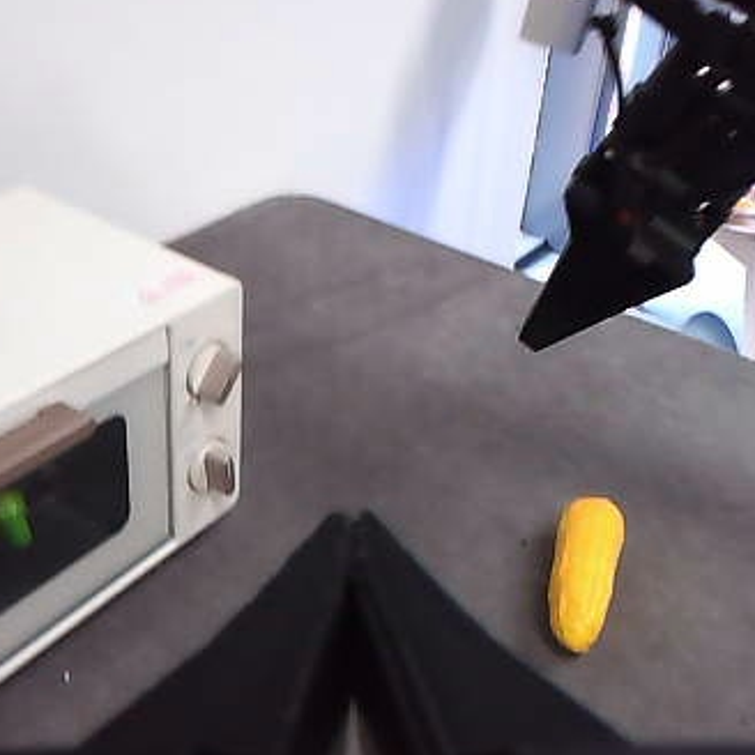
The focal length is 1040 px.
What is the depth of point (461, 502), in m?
0.803
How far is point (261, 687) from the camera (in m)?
0.087
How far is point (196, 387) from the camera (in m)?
0.645
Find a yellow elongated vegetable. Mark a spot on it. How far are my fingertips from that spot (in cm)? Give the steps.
Where the fingertips would meet: pixel (357, 588), depth: about 12.3 cm
Yellow elongated vegetable: pixel (590, 532), depth: about 71.8 cm
Forward = object depth - fingertip depth = 71.8 - 12.3 = 59.5 cm
Right of the fingertips: about 16.5 cm
Down from the fingertips: about 10.5 cm
Straight-line distance = sqrt(forward^2 + right^2 + down^2) = sqrt(59.5^2 + 16.5^2 + 10.5^2) = 62.6 cm
